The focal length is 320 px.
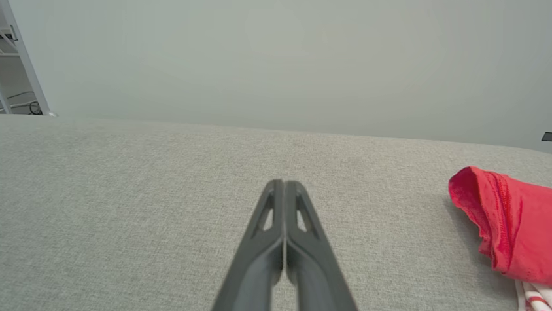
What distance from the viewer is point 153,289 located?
229mm

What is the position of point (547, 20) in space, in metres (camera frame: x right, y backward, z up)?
(0.456, -0.528, 0.226)

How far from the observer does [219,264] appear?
247 mm

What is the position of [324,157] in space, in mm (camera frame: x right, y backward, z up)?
(59, -393, -3)

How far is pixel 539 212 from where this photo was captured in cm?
25.4

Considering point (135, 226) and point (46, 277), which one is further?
point (135, 226)

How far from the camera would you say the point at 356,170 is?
1.205ft

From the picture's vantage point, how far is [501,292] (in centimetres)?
23.1

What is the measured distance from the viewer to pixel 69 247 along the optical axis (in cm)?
26.1

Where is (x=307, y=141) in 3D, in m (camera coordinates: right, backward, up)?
(0.042, -0.437, 0.018)

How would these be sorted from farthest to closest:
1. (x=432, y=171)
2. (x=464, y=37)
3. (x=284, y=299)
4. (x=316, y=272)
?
1. (x=464, y=37)
2. (x=432, y=171)
3. (x=284, y=299)
4. (x=316, y=272)

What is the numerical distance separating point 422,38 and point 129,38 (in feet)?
1.907

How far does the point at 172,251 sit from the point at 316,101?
488 millimetres

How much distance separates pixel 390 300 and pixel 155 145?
1.058 feet

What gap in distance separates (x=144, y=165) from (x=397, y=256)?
0.917 ft

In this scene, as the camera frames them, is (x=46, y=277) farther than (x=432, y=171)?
No

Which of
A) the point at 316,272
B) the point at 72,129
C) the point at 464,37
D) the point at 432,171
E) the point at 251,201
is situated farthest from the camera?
the point at 464,37

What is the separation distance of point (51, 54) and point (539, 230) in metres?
0.915

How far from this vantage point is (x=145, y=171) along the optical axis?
355 mm

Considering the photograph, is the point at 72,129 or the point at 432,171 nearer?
the point at 432,171

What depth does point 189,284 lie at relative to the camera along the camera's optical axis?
0.232m

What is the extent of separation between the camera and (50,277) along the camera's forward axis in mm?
236

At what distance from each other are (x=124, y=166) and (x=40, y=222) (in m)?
0.102
